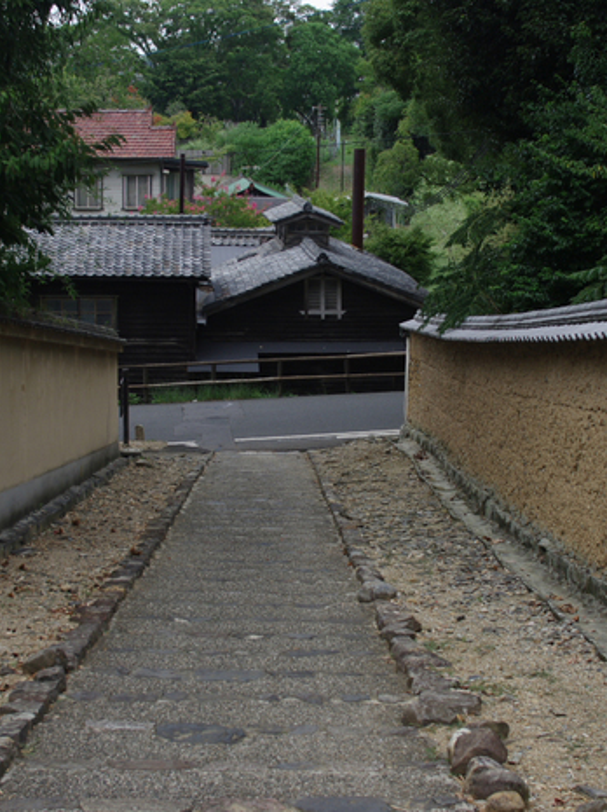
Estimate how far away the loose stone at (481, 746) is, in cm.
416.4
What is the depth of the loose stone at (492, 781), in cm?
384.4
